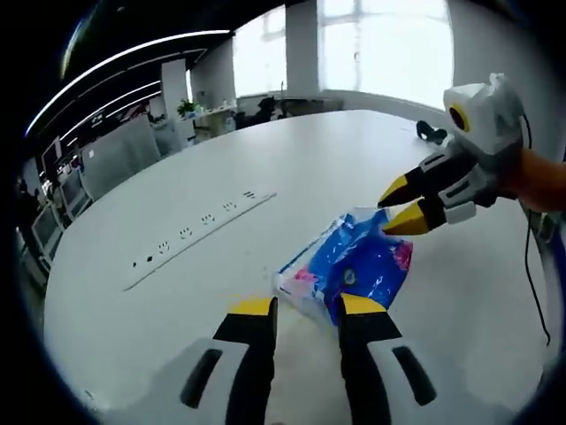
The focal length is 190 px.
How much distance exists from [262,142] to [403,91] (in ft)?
6.338

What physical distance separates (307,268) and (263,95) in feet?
8.885

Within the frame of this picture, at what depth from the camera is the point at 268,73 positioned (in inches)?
100.91

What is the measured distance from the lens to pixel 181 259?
0.203 metres

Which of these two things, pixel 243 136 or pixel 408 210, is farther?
pixel 243 136

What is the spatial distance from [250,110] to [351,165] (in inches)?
93.54

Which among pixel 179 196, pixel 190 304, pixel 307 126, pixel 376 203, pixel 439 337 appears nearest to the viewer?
pixel 439 337

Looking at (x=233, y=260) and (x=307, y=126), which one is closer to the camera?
(x=233, y=260)

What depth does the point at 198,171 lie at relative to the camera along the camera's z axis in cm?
42.1

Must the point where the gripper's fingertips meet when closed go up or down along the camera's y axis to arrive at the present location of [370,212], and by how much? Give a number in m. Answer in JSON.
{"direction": "up", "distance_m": 0.058}

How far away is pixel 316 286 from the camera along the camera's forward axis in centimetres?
14.0

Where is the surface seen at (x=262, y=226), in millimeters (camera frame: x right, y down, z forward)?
(-53, 11, 251)

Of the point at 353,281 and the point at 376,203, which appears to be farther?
the point at 376,203

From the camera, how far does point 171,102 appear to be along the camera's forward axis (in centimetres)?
335.7

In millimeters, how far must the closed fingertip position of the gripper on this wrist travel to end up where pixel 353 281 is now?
65

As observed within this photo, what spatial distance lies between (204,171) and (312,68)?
2523mm

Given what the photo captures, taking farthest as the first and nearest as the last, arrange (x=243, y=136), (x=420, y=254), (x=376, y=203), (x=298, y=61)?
(x=298, y=61), (x=243, y=136), (x=376, y=203), (x=420, y=254)

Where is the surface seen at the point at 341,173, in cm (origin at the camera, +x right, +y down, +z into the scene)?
(8.2, -9.2, 36.8)

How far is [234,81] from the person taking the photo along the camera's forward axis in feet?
10.241

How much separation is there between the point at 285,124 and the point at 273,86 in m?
2.651

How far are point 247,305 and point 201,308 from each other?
0.333 ft

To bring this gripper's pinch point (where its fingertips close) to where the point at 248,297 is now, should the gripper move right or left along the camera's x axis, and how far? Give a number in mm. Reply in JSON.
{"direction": "left", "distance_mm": 50}

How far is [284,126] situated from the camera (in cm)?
77.1

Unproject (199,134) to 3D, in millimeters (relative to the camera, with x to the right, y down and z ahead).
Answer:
(-2746, -2261, 4125)

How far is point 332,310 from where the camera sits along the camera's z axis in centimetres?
13.3

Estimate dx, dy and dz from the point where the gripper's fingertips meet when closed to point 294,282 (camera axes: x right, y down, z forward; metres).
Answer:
(-0.004, 0.009, 0.044)

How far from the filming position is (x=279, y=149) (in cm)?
50.2
